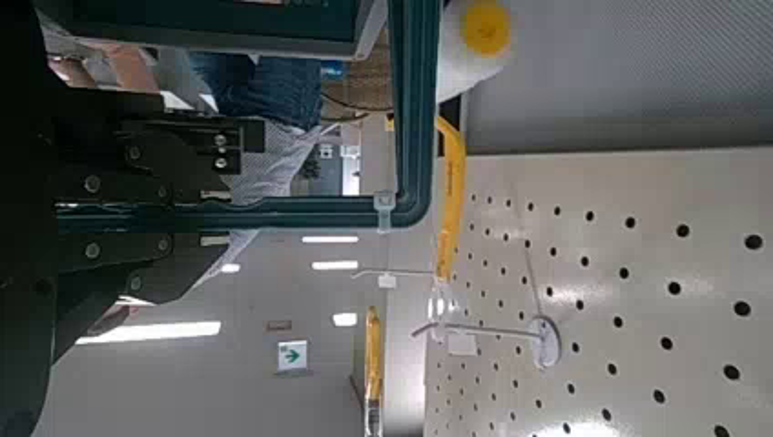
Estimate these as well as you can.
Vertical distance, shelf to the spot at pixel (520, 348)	0.034 m.
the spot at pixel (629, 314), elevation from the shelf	0.034 m.
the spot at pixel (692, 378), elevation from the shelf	0.034 m.
